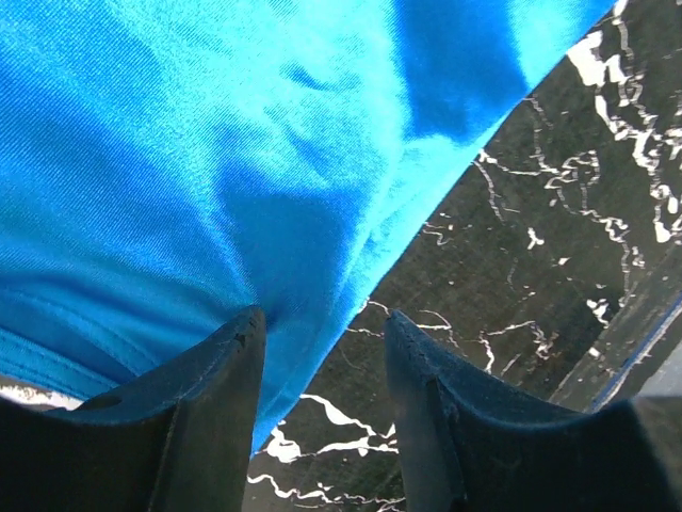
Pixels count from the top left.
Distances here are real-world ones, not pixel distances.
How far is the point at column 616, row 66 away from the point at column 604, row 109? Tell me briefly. About 2 cm apart.
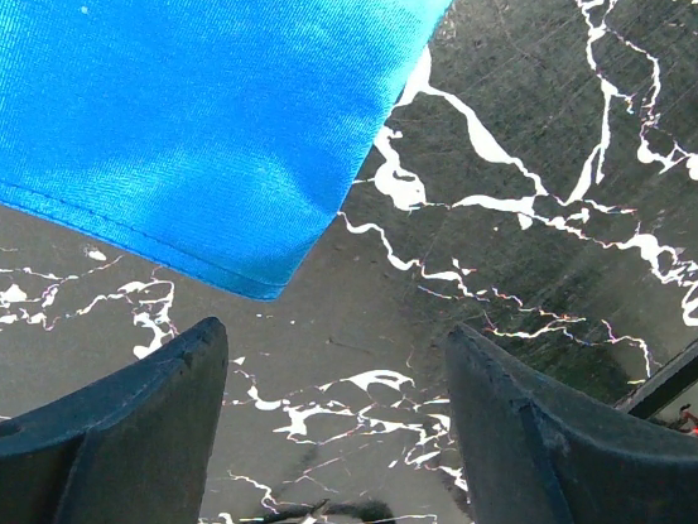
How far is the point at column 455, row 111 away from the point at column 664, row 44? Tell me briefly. About 7 cm apart.
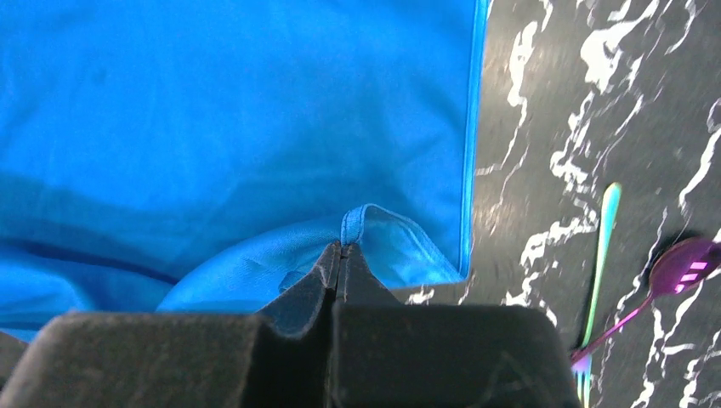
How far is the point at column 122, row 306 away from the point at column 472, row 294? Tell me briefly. About 32 cm apart.
